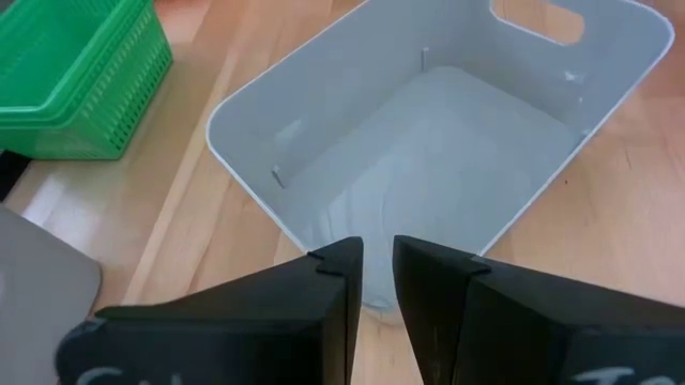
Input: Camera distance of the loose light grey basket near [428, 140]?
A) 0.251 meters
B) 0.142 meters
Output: A
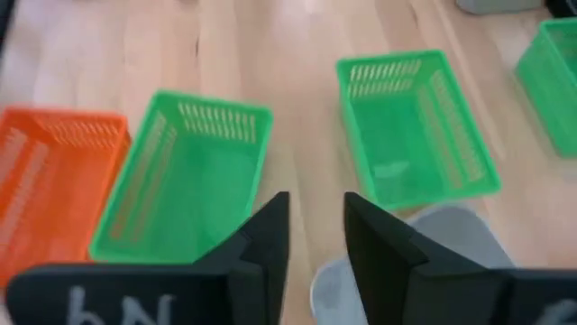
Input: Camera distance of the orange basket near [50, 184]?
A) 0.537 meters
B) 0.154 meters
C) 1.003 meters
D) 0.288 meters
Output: D
